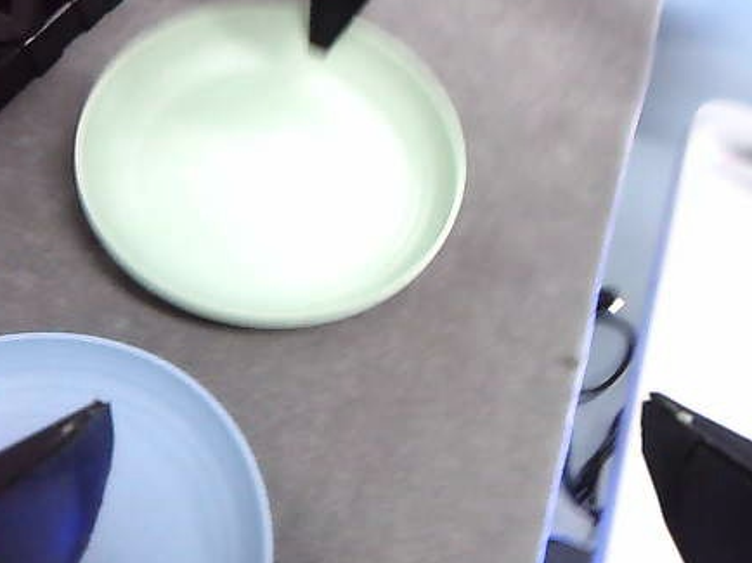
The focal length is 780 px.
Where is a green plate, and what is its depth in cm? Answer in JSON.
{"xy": [274, 184], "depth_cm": 44.7}
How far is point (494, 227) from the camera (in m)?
0.447
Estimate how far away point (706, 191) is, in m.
0.482
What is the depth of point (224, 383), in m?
0.374
